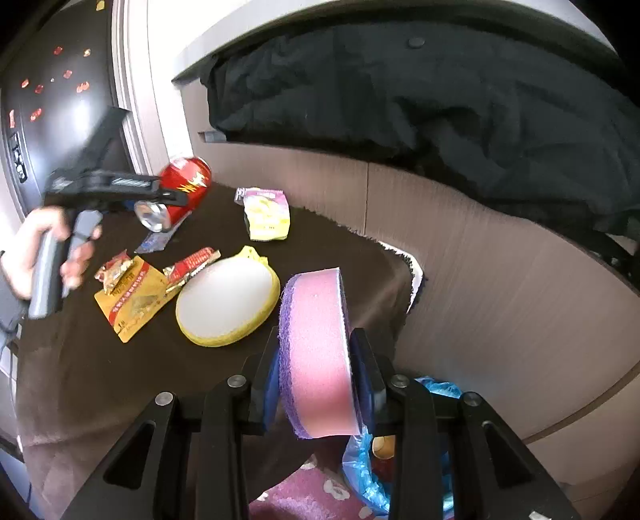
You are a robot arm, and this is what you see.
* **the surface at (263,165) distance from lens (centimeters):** 38.2
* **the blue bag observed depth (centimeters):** 26.7
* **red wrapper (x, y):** (192,264)
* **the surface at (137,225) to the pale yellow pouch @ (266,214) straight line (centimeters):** 31.7
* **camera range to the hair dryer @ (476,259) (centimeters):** not in the image
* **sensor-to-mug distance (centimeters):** mug not visible
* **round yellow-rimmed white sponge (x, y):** (228,296)
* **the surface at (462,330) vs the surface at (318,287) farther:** surface at (462,330)
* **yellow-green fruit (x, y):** can't see any yellow-green fruit
